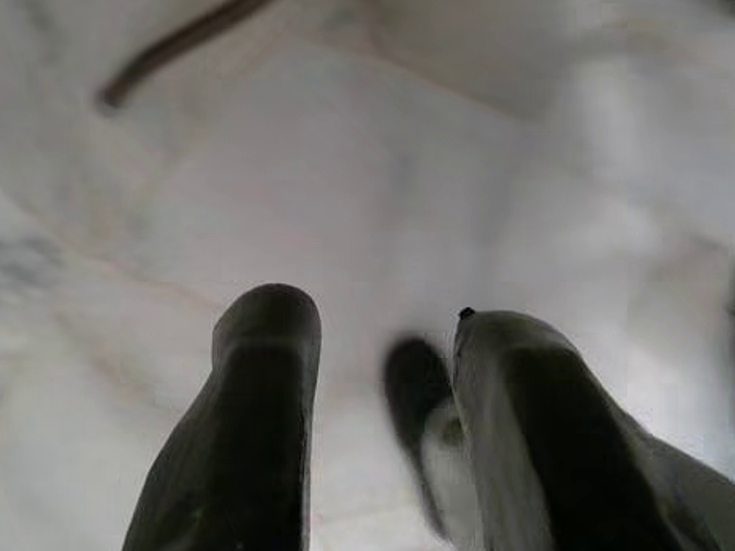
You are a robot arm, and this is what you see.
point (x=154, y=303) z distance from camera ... 75.8 cm
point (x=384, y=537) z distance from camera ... 80.9 cm
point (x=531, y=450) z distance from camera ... 7.1 cm
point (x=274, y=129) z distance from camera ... 77.1 cm
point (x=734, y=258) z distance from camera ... 81.8 cm
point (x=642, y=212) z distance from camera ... 82.1 cm
